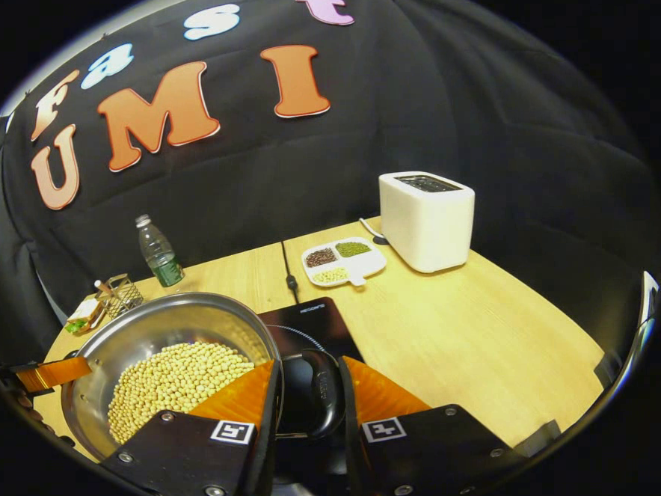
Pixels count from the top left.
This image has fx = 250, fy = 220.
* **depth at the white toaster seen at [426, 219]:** 0.353 m
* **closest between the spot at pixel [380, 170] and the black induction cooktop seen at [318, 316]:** The black induction cooktop seen at [318, 316]
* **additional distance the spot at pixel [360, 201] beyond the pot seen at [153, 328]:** 0.557 m
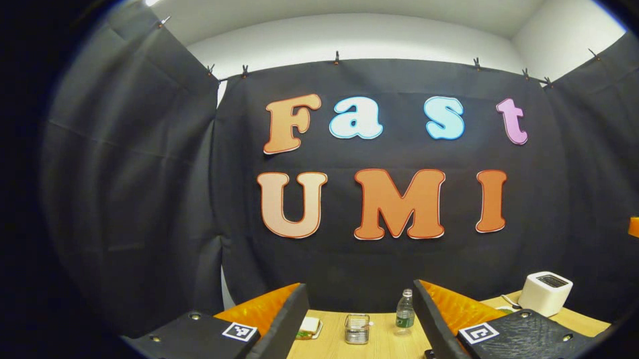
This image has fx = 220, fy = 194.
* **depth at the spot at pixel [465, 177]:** 0.733 m
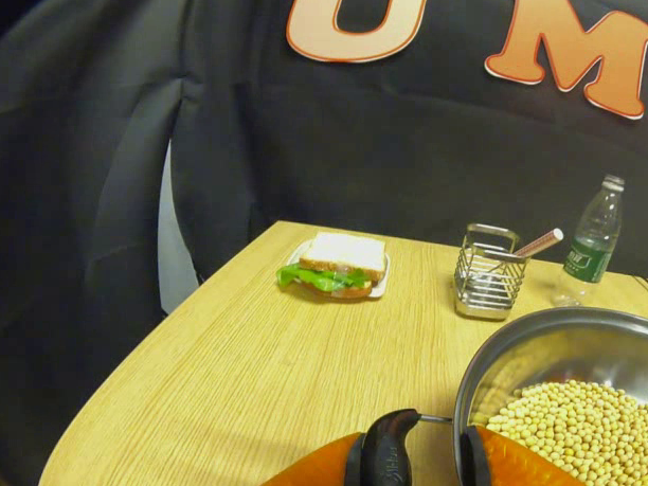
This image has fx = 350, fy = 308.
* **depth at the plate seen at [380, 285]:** 0.436 m
